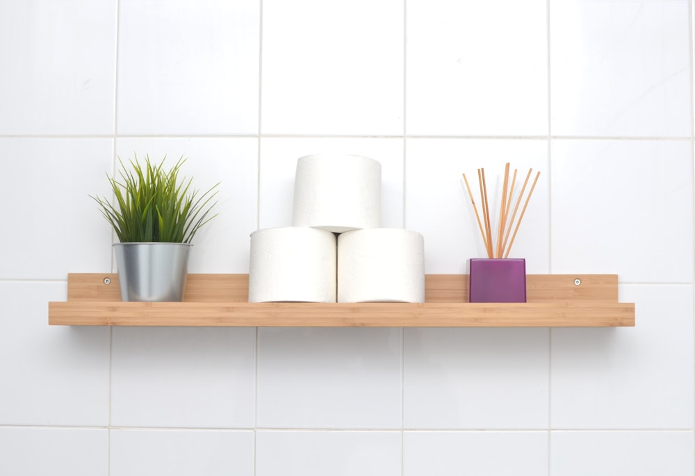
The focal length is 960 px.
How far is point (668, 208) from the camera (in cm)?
133.2
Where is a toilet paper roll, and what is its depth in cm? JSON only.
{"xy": [338, 192], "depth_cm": 121.5}
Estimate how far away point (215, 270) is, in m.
1.33
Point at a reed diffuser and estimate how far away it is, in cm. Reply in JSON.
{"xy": [499, 242], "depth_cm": 127.8}
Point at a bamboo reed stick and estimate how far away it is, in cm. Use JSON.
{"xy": [522, 214], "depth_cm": 128.9}
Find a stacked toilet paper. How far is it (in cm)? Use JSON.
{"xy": [336, 242], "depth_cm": 125.0}
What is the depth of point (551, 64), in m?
1.34
